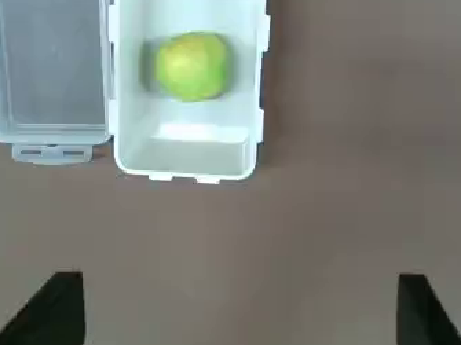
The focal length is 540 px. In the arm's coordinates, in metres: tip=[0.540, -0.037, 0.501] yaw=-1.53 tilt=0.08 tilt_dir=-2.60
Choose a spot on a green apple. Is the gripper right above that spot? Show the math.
Green apple: pixel (191, 63)
Spot straight below the gripper: (255, 82)
Gap right in the picture ≈ -0.064 m
Gap up in the picture ≈ 0.021 m
Picture right, in the arm's axes = (cos(yaw), sin(yaw)) = (cos(-1.53), sin(-1.53)) = (0.041, -0.999)
Picture up, in the arm's axes = (-sin(yaw), cos(yaw)) = (0.999, 0.041)
Move = gap right × picture right + gap up × picture up = -0.064 × (0.041, -0.999) + 0.021 × (0.999, 0.041) = (0.018, 0.065) m
Goal = tip + move = (0.540, -0.037) + (0.018, 0.065) = (0.558, 0.028) m
Length of the move = √(0.018² + 0.065²) = 0.067 m
Lined up (within 0.02 m)? 0.067 ≥ 0.02, so no
